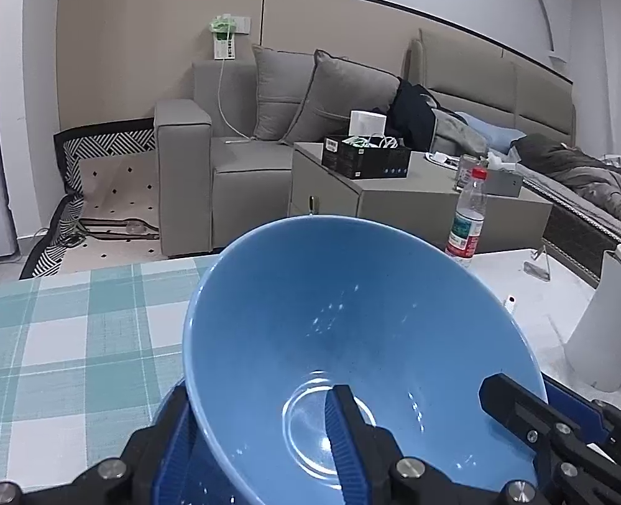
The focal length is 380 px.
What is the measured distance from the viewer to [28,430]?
0.240 metres

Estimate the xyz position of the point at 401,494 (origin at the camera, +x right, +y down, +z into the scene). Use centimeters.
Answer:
(2.1, 5.1, 6.9)

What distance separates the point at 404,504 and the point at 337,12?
88.48 inches

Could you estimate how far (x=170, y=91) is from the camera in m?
1.726

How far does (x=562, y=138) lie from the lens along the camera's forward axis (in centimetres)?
270.2

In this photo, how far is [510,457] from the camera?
5.16 inches

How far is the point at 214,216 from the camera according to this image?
1.330 meters

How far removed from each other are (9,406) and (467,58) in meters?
2.658

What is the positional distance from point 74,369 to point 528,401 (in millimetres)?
381

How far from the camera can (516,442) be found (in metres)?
0.135

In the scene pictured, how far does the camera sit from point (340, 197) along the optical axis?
0.866 metres

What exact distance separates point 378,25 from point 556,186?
1311mm

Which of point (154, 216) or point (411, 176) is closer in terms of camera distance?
point (411, 176)

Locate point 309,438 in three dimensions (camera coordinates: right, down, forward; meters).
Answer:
(0.001, 0.090, 0.171)

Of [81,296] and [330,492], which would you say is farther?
[81,296]

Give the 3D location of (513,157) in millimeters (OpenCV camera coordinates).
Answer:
(585, -284, 961)

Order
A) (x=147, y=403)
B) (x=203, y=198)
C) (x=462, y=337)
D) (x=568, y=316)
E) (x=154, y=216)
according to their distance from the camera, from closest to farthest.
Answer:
(x=462, y=337) → (x=147, y=403) → (x=568, y=316) → (x=203, y=198) → (x=154, y=216)

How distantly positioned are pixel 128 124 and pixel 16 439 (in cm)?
181.6

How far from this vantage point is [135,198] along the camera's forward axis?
6.133 feet

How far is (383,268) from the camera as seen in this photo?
21.6 cm

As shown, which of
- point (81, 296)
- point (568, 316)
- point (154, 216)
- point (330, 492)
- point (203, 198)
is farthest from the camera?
point (154, 216)

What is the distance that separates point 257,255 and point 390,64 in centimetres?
227.2

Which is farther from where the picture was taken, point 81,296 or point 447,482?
point 81,296
